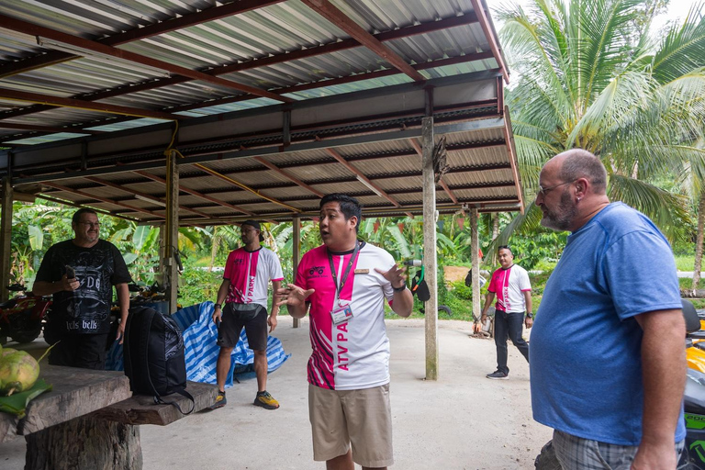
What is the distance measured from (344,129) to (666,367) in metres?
5.09

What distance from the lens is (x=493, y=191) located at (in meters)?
8.93

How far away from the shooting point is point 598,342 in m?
1.62

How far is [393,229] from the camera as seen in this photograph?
16047 mm

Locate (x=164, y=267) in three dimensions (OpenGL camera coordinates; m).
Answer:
(-2.59, -0.45, -6.60)

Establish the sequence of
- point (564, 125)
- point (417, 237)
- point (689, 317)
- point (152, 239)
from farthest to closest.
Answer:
1. point (417, 237)
2. point (152, 239)
3. point (564, 125)
4. point (689, 317)

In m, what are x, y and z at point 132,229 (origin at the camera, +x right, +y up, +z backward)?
(-7.11, 0.19, -15.50)

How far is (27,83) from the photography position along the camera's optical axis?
486cm

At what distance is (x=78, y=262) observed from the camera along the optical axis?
3898mm

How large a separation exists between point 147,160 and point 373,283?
5.67 metres

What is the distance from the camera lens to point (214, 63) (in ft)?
15.5

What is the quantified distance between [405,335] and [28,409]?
363 inches

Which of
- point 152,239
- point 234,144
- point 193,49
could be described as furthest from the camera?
point 152,239

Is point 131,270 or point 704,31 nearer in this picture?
point 704,31

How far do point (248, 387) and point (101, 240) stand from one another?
274 centimetres

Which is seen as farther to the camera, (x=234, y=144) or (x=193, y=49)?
(x=234, y=144)

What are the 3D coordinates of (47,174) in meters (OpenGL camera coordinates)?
(-5.11, 1.01, -8.03)

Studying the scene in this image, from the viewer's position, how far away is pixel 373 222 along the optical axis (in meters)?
15.1

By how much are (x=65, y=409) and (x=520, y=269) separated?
594 cm

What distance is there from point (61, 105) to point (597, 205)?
217 inches

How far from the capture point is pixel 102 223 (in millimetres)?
16719

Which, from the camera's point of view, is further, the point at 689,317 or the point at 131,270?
the point at 131,270

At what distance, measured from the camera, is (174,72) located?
455 centimetres
